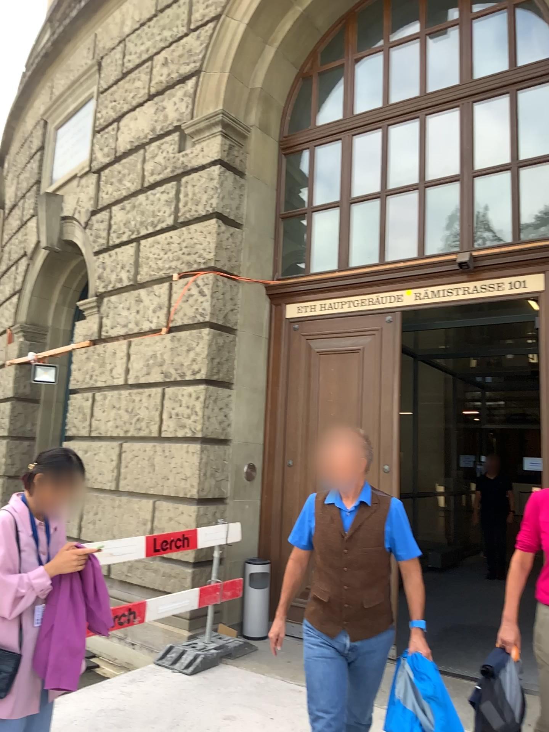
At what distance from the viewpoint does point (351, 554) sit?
264 centimetres

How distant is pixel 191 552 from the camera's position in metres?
4.50

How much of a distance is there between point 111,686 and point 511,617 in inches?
107

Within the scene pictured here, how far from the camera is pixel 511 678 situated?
8.81ft

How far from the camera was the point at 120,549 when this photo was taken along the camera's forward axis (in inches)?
160

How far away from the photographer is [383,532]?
268cm

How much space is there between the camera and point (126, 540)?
13.7ft

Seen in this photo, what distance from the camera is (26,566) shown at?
7.33 ft

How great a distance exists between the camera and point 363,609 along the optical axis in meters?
2.64

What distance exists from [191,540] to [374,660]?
211 centimetres

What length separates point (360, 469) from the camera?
8.92ft

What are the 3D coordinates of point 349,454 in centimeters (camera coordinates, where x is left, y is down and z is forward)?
(-32, 40, 269)

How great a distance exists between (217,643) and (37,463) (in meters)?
3.11

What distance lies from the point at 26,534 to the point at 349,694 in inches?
59.0

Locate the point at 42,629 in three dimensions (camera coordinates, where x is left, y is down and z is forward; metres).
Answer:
(0.83, 0.95, 2.18)

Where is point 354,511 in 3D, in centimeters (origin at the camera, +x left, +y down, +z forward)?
(-35, 65, 269)
